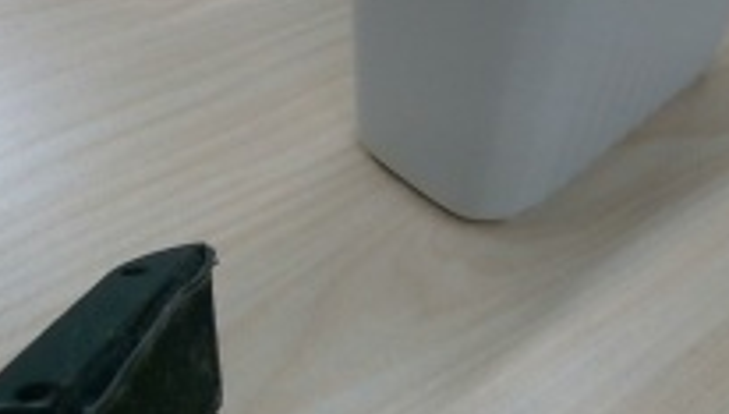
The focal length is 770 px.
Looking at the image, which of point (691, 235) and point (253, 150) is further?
point (253, 150)

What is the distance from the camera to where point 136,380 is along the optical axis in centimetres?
7.7

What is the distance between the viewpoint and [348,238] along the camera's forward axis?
233 millimetres

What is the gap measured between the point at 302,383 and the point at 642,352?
9.3cm

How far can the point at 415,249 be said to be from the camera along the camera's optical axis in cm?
23.1

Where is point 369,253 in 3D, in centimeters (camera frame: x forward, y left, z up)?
(22.9, -0.2, -1.4)

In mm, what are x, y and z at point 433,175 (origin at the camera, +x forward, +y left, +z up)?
(229, -21, 9)

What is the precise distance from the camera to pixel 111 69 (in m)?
0.287

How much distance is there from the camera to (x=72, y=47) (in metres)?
0.296

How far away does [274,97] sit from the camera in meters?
0.278

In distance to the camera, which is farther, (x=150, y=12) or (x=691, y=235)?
(x=150, y=12)

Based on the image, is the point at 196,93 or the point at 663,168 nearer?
the point at 663,168

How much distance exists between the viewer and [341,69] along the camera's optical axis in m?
0.291

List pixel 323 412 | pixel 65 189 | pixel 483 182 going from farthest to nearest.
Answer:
pixel 65 189, pixel 483 182, pixel 323 412

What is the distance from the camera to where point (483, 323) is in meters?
0.212

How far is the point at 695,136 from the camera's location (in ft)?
0.881

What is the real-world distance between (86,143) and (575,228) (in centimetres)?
16.0

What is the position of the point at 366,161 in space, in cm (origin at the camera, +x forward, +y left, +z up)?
(25.6, -0.1, 1.5)

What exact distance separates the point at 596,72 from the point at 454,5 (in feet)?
0.159

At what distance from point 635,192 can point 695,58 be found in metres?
0.058

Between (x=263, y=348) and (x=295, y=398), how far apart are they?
0.018 m

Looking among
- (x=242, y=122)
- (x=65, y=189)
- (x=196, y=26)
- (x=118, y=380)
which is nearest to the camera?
(x=118, y=380)

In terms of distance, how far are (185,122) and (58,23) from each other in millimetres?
79
